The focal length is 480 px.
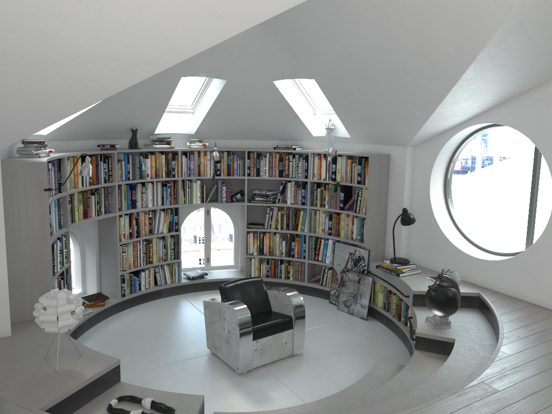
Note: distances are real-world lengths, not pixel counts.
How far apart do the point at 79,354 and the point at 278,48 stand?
11.6ft

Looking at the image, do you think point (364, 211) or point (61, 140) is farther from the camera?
point (364, 211)

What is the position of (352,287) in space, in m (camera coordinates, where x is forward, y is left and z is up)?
(6.17, -0.98, -1.22)

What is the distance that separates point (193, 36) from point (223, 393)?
315cm

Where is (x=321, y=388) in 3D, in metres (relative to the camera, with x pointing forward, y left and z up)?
(4.41, -0.42, -1.81)

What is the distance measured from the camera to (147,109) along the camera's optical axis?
5806 mm

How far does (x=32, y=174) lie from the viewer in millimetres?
3984

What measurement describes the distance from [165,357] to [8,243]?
6.35 feet

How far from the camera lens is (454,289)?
4.49 m

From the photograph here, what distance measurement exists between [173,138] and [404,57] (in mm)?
3668

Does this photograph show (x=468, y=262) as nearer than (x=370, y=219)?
Yes

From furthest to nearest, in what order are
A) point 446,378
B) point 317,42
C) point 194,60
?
point 194,60 → point 317,42 → point 446,378

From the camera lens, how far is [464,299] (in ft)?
16.6

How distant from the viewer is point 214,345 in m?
4.94

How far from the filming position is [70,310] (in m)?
3.28

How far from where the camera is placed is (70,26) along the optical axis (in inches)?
91.7

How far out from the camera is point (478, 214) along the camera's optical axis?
23.9 metres

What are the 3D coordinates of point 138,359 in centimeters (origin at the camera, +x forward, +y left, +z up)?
(487, 140, -170)

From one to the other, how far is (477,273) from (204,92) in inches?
158

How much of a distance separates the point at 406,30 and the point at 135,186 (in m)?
3.91

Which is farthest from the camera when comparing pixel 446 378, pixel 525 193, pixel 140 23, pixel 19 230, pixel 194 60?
pixel 525 193

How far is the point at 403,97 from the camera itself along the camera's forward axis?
4.78 meters

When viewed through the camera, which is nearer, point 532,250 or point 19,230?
point 19,230
